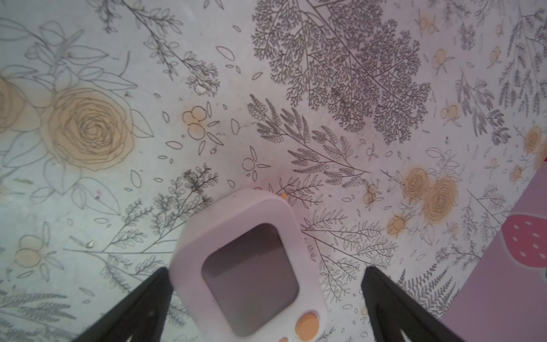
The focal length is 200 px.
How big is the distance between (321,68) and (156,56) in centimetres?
9.9

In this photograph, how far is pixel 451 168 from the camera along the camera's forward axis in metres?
0.20

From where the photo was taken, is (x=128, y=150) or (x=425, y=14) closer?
(x=128, y=150)

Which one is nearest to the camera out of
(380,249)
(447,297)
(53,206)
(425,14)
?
(53,206)

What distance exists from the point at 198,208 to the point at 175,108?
0.06 metres

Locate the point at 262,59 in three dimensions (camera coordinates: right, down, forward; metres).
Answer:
(-0.007, -0.063, 0.119)

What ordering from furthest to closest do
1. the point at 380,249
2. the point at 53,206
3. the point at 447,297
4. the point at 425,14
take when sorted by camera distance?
the point at 447,297
the point at 380,249
the point at 425,14
the point at 53,206

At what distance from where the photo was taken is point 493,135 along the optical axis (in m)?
0.21

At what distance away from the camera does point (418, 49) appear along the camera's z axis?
0.509ft

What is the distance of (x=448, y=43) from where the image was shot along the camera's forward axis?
6.48 inches

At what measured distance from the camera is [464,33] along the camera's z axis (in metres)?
0.17

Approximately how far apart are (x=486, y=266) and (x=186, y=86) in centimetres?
37.7

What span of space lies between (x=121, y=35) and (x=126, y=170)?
0.06 metres

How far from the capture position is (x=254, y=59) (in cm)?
11.7

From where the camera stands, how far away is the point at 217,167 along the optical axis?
123 mm

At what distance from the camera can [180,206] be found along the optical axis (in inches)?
4.74

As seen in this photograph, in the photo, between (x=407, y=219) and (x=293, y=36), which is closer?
(x=293, y=36)

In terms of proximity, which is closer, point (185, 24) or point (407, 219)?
point (185, 24)

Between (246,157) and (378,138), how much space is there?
0.11 metres

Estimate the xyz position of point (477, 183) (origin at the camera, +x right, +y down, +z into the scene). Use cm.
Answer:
(21.2, 1.2, 21.4)

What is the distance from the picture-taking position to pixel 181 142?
113mm

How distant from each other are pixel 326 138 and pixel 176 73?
0.339 ft

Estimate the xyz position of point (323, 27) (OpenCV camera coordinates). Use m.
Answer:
(0.032, -0.086, 0.127)
